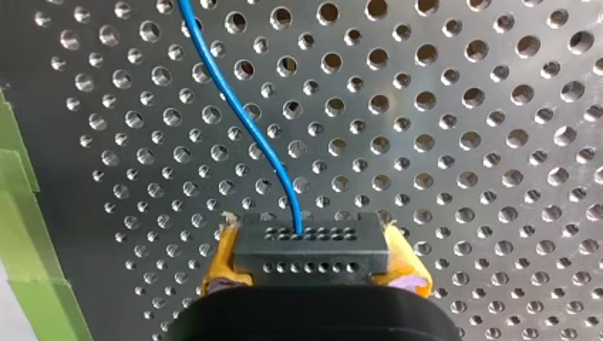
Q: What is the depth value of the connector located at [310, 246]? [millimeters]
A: 120 mm.
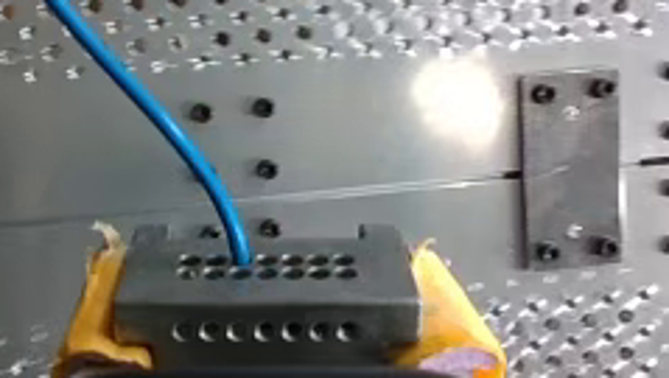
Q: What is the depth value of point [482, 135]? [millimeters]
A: 433 mm.
